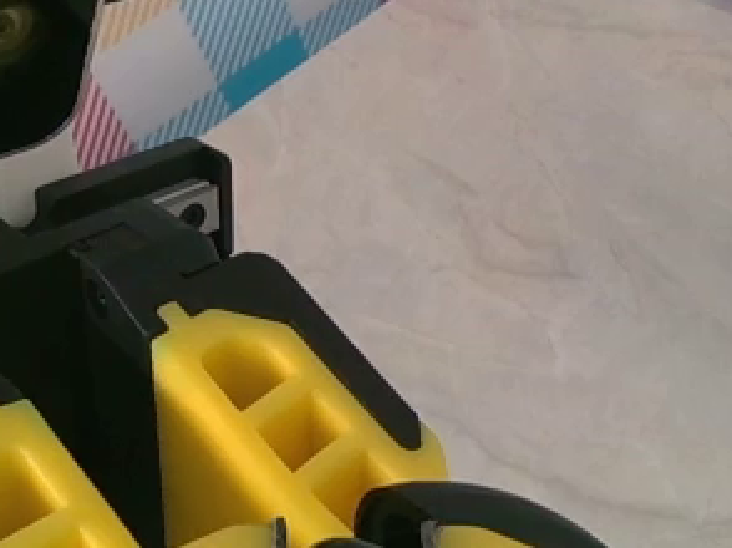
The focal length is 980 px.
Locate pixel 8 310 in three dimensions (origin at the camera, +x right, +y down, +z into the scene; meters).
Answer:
(-0.050, 0.005, 0.135)

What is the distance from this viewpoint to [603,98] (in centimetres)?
66.5

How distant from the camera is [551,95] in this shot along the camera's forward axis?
68.2cm

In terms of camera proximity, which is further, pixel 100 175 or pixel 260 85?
pixel 260 85

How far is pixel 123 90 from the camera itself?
0.78 meters

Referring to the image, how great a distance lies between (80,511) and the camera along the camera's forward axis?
4.34 inches

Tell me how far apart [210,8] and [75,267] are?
0.69 metres

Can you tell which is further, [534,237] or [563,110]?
[563,110]

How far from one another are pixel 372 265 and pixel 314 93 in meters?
0.20

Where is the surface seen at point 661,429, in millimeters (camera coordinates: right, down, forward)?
(148, 77, 500)

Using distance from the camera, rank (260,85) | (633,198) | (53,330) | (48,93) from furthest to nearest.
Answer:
(260,85), (633,198), (53,330), (48,93)

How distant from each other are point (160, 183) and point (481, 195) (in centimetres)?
48.6

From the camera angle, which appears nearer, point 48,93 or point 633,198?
point 48,93

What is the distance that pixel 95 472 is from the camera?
0.16 m

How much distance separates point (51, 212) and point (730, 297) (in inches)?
18.00

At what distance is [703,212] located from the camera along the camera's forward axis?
578 millimetres

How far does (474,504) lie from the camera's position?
0.354ft

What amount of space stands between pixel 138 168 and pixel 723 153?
1.685 ft

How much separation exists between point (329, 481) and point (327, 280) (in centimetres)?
50.6

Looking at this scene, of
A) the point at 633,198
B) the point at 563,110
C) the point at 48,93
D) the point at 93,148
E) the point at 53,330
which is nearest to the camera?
the point at 48,93

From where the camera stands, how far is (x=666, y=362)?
52.3 centimetres

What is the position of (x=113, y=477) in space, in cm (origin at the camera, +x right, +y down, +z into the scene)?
(-4.1, 3.2, 15.8)

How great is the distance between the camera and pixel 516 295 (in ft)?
1.90
